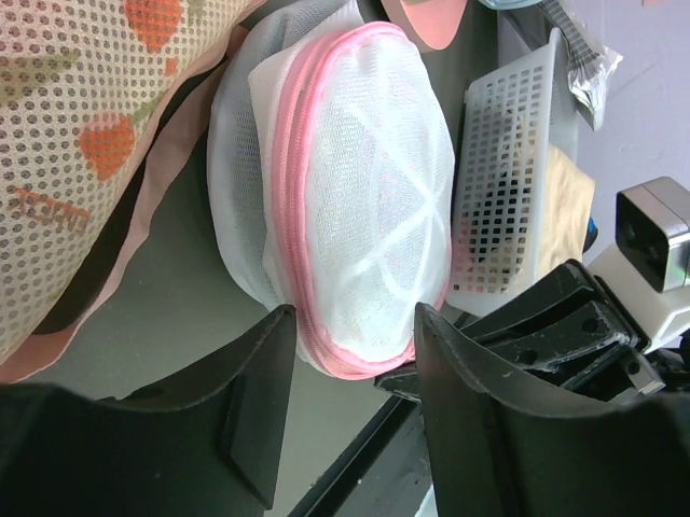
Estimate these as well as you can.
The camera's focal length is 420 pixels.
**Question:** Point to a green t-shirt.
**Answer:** This photo doesn't show any green t-shirt.

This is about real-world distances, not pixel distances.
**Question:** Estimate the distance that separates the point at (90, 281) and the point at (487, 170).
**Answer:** My estimate is 41.2 cm.

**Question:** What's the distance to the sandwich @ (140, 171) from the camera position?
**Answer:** No sandwich in view, so I can't say.

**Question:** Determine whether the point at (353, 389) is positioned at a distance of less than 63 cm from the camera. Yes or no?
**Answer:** yes

